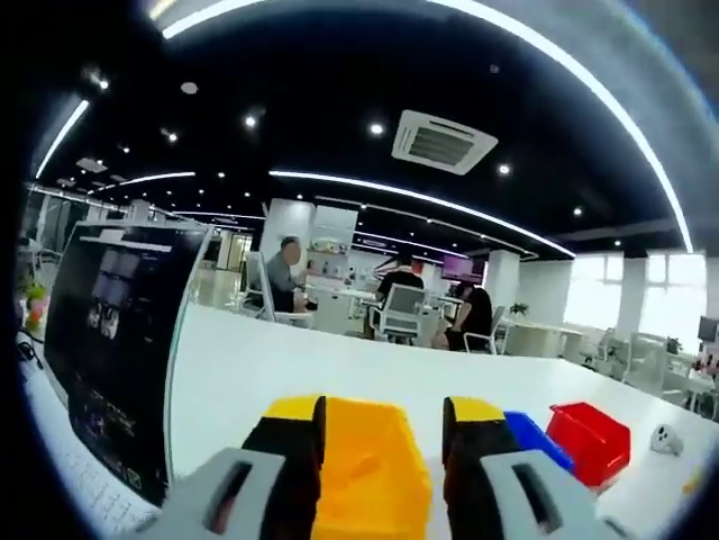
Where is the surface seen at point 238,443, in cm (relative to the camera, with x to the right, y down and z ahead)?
(-17.0, 19.0, 21.0)

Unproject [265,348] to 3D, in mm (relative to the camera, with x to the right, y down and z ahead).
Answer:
(-290, 154, 560)

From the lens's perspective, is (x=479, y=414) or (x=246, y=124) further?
(x=246, y=124)

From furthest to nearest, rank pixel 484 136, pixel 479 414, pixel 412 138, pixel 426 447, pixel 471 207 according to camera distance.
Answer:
1. pixel 471 207
2. pixel 412 138
3. pixel 484 136
4. pixel 426 447
5. pixel 479 414

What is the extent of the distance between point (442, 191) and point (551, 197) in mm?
1769

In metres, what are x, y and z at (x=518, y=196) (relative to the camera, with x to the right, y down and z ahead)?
(2.150, -1.405, 2.932)

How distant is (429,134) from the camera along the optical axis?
1.883 metres

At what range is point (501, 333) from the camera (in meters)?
3.879

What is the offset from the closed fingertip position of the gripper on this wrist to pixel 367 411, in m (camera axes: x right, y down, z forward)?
(-0.008, 0.093, 0.130)

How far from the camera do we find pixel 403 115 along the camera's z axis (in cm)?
168.6

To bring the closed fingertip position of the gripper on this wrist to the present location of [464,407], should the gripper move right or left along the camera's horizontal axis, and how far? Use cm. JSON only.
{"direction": "right", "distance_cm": 4.1}

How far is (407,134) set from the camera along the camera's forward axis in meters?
1.962

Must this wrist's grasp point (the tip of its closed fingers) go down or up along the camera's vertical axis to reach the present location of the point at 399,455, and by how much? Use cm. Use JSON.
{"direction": "down", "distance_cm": 12.2}

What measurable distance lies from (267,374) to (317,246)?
3.479 m

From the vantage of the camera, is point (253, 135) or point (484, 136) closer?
point (484, 136)

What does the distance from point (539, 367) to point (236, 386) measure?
104.8 cm

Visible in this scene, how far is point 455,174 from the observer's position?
9.473 ft

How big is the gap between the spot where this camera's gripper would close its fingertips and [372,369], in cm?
48.4

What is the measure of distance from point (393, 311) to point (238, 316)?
1.919 m

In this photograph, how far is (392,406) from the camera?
26.4 centimetres

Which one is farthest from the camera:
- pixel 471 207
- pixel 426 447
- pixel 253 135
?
pixel 471 207

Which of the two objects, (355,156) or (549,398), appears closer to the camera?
(549,398)

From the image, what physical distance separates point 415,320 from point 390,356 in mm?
1947

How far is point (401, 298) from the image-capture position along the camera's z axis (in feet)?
8.359

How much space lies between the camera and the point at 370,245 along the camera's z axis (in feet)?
15.153

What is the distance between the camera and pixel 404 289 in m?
2.531

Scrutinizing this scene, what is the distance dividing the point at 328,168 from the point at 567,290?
17.727ft
